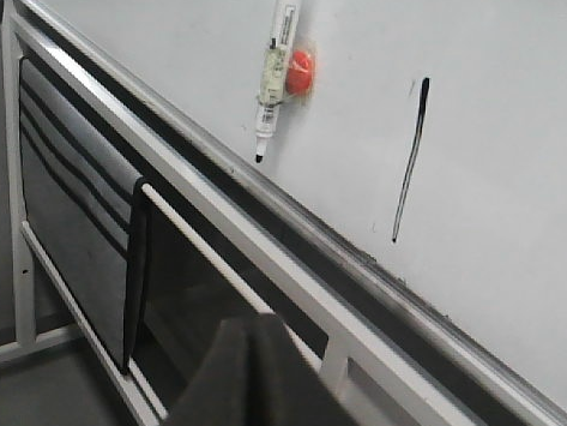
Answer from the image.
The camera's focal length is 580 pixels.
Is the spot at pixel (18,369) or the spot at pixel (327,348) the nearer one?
spot at pixel (327,348)
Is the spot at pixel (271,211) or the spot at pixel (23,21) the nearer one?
spot at pixel (271,211)
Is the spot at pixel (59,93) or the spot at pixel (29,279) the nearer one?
spot at pixel (59,93)
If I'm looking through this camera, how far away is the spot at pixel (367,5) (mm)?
329
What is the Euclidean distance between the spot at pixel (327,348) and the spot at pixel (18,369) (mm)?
1121
